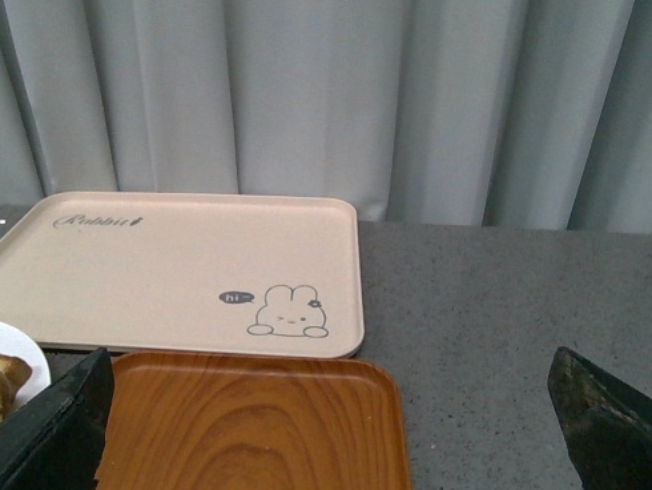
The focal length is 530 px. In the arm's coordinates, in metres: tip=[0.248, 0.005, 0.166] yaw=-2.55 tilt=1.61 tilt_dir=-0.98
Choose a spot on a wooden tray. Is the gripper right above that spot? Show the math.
Wooden tray: at (237, 454)
Spot straight below the gripper: below the picture
Offset right in the picture: about -0.043 m
Offset up in the picture: about 0.164 m
Picture right, in the arm's axes = (cos(yaw), sin(yaw)) = (cos(-2.55), sin(-2.55)) = (-0.830, -0.558)
Picture up, in the arm's axes = (-sin(yaw), cos(yaw)) = (0.558, -0.830)
Move = offset right * picture right + offset up * picture up = -0.043 * (-0.830, -0.558) + 0.164 * (0.558, -0.830) = (0.127, -0.112) m
Goal = tip + move = (0.248, 0.005) + (0.127, -0.112) = (0.375, -0.107) m
Distance to move = sqrt(0.127^2 + (-0.112)^2) = 0.169 m
Lined up (within 0.02 m)? 0.169 >= 0.02, so no
